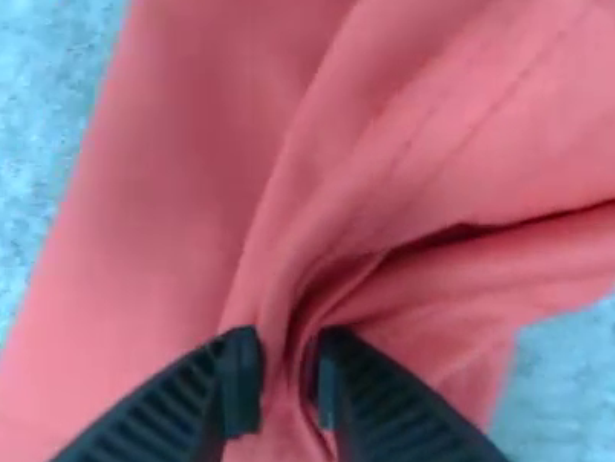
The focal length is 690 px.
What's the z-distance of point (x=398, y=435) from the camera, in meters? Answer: 0.099 meters
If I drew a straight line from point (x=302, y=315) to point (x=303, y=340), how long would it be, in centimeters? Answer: 0.5 centimeters
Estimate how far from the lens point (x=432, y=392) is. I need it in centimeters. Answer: 10.8 centimeters
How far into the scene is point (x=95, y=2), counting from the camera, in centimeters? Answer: 17.0 centimeters
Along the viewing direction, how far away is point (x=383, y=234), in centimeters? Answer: 13.4 centimeters
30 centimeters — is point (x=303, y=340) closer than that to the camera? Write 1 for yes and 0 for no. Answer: 1
